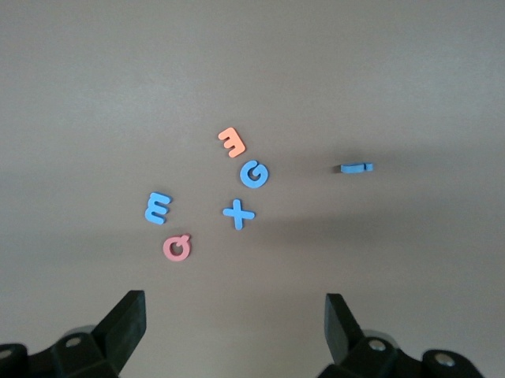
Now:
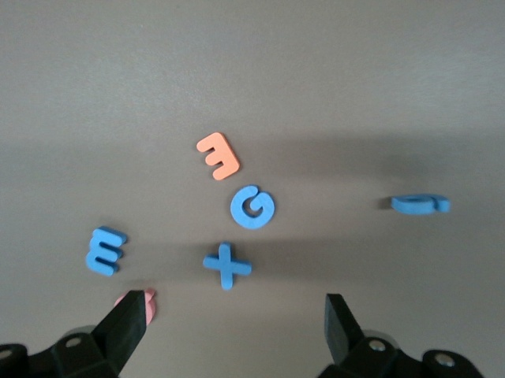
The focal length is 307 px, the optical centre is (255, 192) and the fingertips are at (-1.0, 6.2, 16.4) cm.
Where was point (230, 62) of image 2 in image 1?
[238, 85]
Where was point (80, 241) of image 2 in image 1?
[142, 201]
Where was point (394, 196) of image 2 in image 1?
[342, 164]
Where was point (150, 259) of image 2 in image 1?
[187, 212]
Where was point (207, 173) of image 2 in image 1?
[224, 153]
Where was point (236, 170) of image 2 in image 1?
[243, 151]
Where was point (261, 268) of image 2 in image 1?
[260, 214]
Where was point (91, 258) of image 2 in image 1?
[148, 213]
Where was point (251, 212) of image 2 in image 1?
[253, 177]
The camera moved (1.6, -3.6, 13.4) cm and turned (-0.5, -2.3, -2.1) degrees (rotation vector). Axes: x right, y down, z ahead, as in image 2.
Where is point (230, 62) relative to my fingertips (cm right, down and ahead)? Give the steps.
Match in image 1: (238, 85)
Lens distortion: small
Corrected for the turn = (238, 85) rotated by (0.5, 2.3, 2.1) degrees = (254, 82)
Parallax in x = 254 − 230 = 24 px
Pixels from centre = 254 − 255 = -1 px
Depth = (focal length × move right − pixels from centre × move ahead) / parallax = (307 × 1.6 − (-1) × 13.4) / 24 = (491.2 − (-13.4)) / 24 = 504.6 / 24 = 21.0 cm
Right of the camera = (x − centre x) × depth / focal length = (230 − 255) × 21.0 / 307 = -1.7 cm
Down from the camera = (y − centre y) × depth / focal length = (62 − 192) × 21.0 / 307 = -8.9 cm
From the fingertips = (right, down, depth) − fingertips = (-1.7, -8.9, 21.0) − (-1.0, 6.2, 16.4) = (-0.7, -15.1, 4.6) cm
Would the fingertips close on that exact spot? no
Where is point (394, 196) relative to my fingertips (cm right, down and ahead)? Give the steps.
Match in image 1: (342, 164)
Lens distortion: small
Corrected for the turn = (342, 164) rotated by (0.5, 2.3, 2.1) degrees = (357, 164)
Parallax in x = 357 − 394 = -37 px
Pixels from centre = 357 − 255 = 102 px
Depth = (focal length × move right − pixels from centre × move ahead) / parallax = (307 × 1.6 − 102 × 13.4) / (-37) = (491.2 − 1366.8) / (-37) = -875.6 / (-37) = 23.7 cm
Right of the camera = (x − centre x) × depth / focal length = (394 − 255) × 23.7 / 307 = 10.7 cm
Down from the camera = (y − centre y) × depth / focal length = (196 − 192) × 23.7 / 307 = 0.3 cm
From the fingertips = (right, down, depth) − fingertips = (10.7, 0.3, 23.7) − (-1.0, 6.2, 16.4) = (11.7, -5.9, 7.3) cm
Would the fingertips close on that exact spot? no
